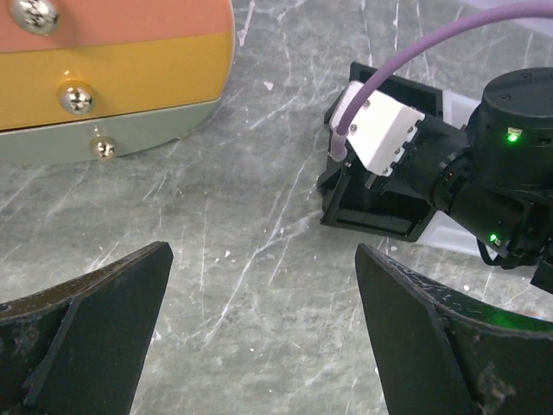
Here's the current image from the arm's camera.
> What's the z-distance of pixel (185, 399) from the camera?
Approx. 321 millimeters.
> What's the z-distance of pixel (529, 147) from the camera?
Approx. 190 millimeters.
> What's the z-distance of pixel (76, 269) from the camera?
Approx. 326 millimeters.
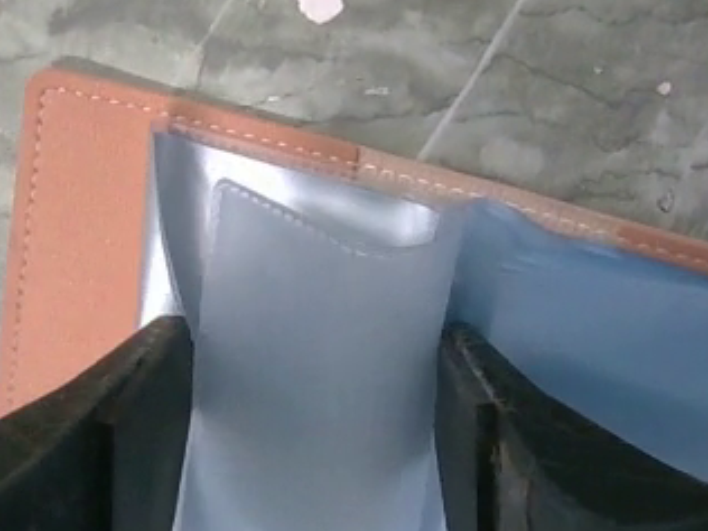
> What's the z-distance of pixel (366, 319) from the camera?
Approx. 135 millimeters.
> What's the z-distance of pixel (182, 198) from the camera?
Approx. 151 millimeters.
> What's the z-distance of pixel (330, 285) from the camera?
Approx. 134 millimeters.
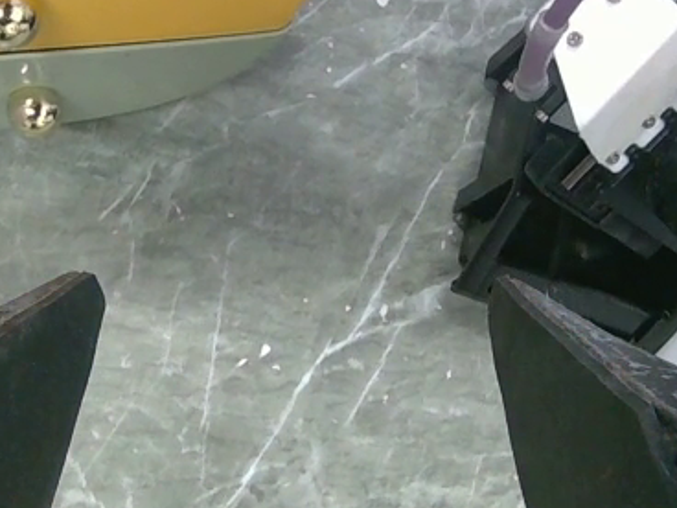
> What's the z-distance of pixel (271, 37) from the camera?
Approx. 303 millimeters.
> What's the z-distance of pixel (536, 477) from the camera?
Approx. 123 millimeters.
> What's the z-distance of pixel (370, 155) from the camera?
Approx. 406 millimeters.
